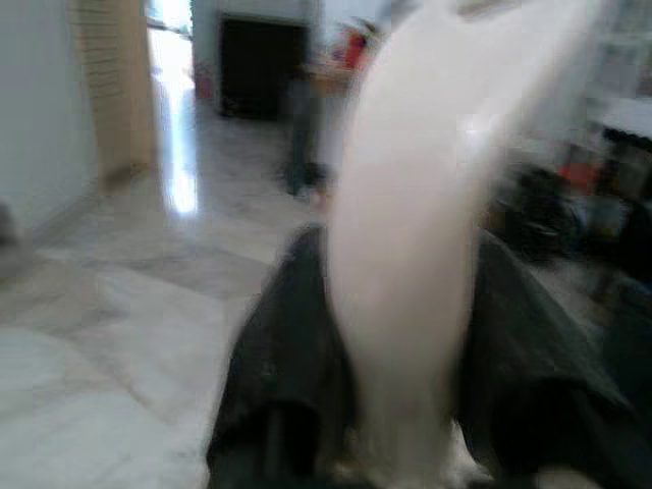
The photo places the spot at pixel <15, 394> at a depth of 36 inches.
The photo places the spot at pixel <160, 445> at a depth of 34 inches.
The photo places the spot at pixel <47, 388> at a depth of 37 inches.
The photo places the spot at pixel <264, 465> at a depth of 3 inches.
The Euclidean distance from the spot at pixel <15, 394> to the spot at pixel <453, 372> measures 46 inches.
